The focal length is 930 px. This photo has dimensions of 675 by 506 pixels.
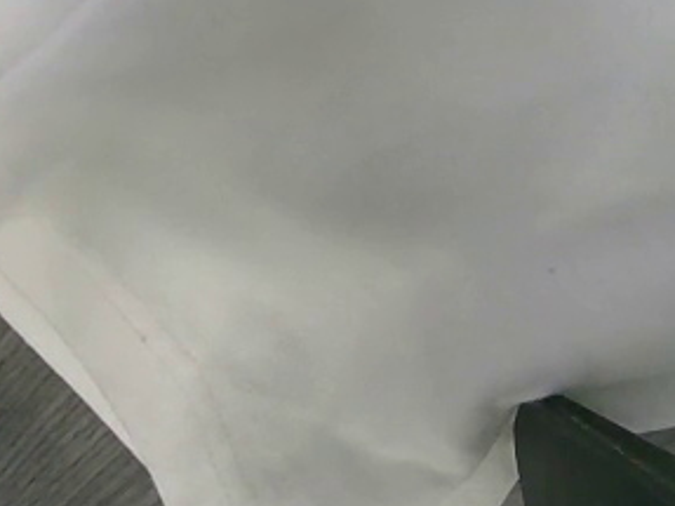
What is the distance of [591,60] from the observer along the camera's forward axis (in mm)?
120

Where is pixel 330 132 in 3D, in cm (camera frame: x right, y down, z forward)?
(-0.1, -1.8, 13.9)

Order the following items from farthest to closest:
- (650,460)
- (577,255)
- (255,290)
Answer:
1. (255,290)
2. (577,255)
3. (650,460)

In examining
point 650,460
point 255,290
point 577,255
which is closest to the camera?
point 650,460

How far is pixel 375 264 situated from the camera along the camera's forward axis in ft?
0.48

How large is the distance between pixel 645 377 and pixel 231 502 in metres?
0.08

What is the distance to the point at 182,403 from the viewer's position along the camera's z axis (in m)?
0.17

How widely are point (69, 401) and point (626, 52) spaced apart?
0.472 ft

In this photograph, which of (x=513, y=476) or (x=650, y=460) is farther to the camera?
(x=513, y=476)

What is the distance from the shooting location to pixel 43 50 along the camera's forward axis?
0.15 meters

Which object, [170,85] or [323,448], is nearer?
[170,85]

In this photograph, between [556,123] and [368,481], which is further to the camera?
[368,481]

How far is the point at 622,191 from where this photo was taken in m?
0.12

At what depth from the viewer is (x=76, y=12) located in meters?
0.14

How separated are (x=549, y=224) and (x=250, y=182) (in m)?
0.05

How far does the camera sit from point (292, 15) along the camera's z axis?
131 mm

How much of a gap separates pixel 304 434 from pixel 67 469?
0.273 feet

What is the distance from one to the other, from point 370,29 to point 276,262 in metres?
0.04

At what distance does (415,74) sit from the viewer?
130 mm

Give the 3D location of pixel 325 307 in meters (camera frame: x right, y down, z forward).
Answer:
(-0.002, 0.009, 0.153)

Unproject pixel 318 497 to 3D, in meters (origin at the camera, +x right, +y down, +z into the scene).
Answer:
(-0.004, 0.046, 0.170)

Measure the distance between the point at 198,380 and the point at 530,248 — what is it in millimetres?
70

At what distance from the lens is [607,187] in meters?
0.13
